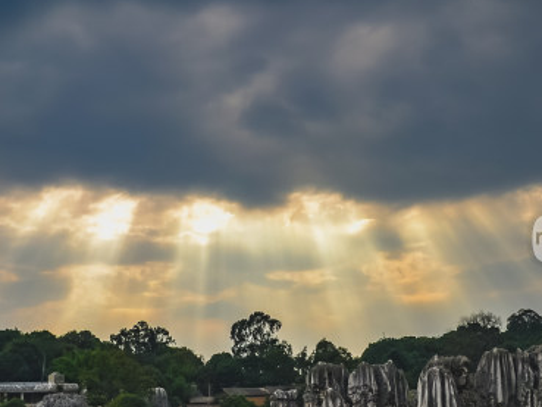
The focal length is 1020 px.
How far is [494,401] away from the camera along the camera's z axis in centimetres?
4181

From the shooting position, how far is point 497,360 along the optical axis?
139 feet

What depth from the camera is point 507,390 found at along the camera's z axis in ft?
138

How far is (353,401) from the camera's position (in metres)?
42.2

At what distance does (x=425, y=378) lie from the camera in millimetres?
40663

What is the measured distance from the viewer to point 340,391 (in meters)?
42.4

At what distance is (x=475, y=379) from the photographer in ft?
140

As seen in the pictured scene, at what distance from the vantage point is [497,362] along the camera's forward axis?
42367 mm
